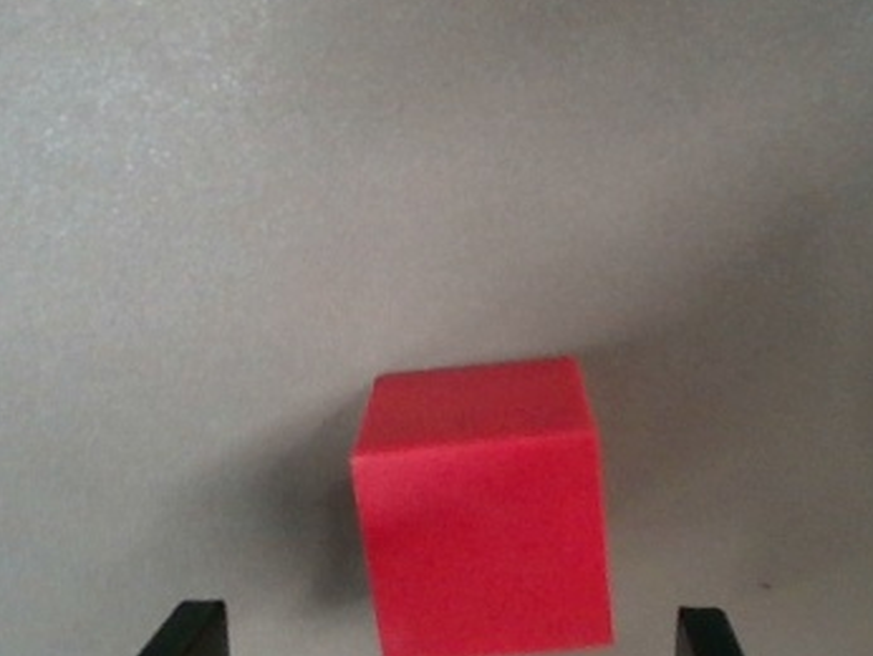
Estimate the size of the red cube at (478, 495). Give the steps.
True size: about 4.7 cm
Edges: (466, 369), (494, 655)
Apparent size = sqrt((494 - 466)^2 + (655 - 369)^2) = 287 px
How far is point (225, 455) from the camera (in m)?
0.178
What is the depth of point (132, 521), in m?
0.181
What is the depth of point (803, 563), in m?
0.185
